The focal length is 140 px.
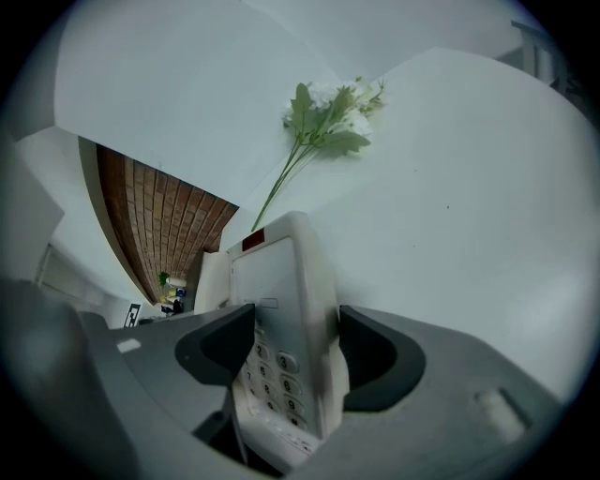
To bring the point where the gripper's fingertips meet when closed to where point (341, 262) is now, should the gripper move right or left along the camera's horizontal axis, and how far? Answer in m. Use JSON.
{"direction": "right", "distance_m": 0.046}

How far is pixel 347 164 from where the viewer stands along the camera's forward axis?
0.509 feet

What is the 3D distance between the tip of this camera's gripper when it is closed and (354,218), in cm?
9.5

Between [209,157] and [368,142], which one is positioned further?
[209,157]

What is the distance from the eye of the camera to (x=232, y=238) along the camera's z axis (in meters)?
0.377

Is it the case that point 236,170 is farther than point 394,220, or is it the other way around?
point 236,170

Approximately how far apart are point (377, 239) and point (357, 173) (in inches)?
3.07

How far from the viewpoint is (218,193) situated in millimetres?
353

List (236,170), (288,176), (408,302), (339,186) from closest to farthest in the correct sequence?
(408,302)
(339,186)
(288,176)
(236,170)

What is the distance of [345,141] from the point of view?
0.148 meters

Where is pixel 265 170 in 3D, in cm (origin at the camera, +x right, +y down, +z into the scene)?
(-8.2, -16.2, 32.0)

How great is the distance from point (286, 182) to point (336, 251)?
0.561 ft

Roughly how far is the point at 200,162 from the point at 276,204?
0.224 m

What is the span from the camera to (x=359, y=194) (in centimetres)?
13.3

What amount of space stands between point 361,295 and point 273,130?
315 millimetres

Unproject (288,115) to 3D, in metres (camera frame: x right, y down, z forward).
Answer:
(-0.020, -0.217, 0.208)

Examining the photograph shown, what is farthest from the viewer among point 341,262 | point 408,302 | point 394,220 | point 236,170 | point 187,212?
point 187,212

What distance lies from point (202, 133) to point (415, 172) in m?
0.357

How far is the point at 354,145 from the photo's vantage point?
145 mm

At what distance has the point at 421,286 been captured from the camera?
75 mm

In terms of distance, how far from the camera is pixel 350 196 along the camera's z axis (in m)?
0.140

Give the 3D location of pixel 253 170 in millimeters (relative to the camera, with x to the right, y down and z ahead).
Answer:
(-111, -161, 314)

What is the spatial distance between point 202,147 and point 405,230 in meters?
0.376

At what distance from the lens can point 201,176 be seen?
0.299m

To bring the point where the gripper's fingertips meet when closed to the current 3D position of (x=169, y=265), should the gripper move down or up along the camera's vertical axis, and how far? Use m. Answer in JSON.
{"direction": "down", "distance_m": 0.216}

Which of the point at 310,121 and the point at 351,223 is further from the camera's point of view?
the point at 310,121

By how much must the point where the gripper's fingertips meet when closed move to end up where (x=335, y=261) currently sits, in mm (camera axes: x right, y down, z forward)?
(41, -30, 25)
